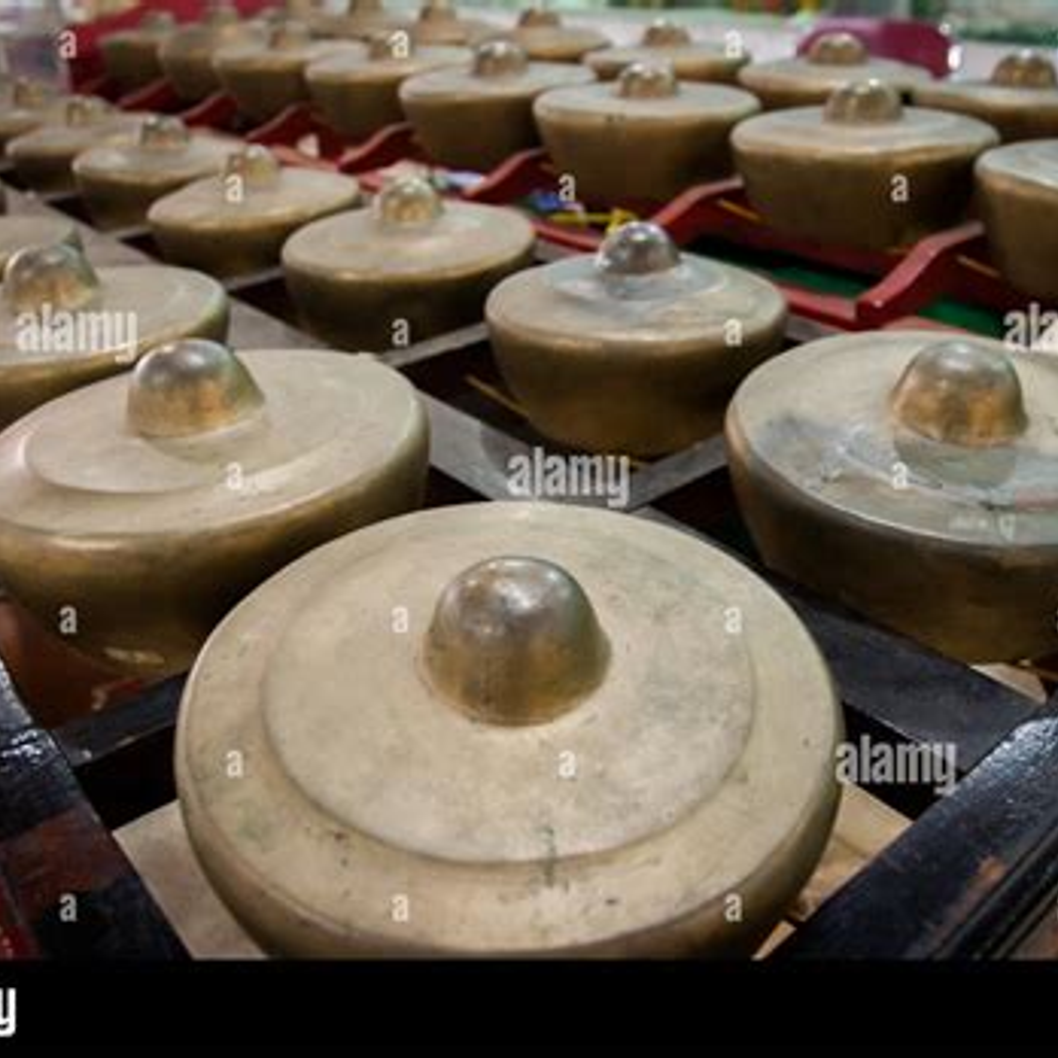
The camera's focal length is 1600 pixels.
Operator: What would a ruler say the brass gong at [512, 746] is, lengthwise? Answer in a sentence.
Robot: The true length of the brass gong at [512, 746], not its pixel size, is 210 mm.
